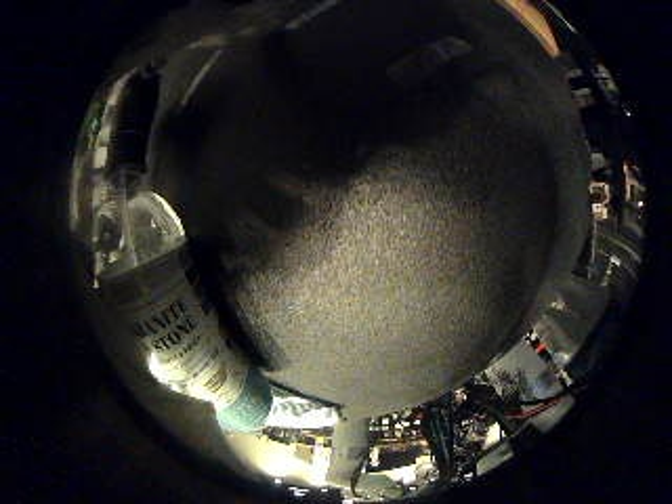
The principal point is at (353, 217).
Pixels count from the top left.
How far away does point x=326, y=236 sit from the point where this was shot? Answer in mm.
57 millimetres.
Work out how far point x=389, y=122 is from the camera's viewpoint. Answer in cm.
4.9 centimetres.
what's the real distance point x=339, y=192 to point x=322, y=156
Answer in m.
0.014 metres.
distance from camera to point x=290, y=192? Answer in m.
0.056 metres.
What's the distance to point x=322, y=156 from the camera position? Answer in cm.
5.3 centimetres.
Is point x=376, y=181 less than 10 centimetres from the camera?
Yes.
